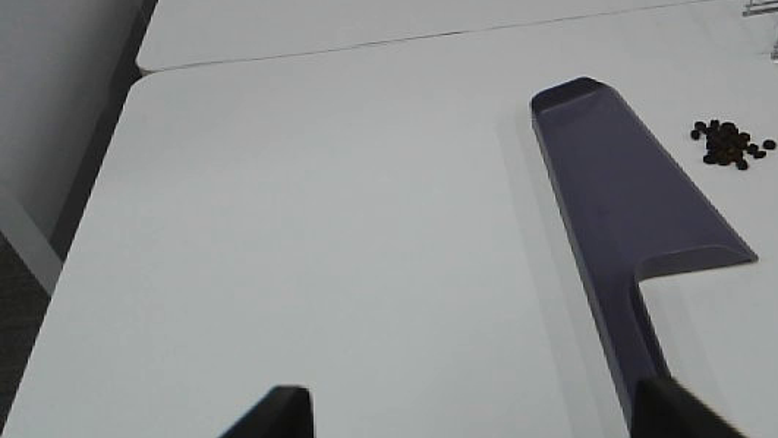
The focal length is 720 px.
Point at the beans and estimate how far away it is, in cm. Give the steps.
Pixel: (730, 144)
Edges: (691, 138), (767, 151)
Size in pixels = sqrt((767 - 691)^2 + (151 - 138)^2) = 77 px
Actual size ≈ 5.7 cm
Distance = focal length * actual size / size in pixels = 720 * 5.7 / 77 = 53.3 cm
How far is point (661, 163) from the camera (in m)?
0.554
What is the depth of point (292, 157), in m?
0.594
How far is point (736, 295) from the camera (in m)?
0.460
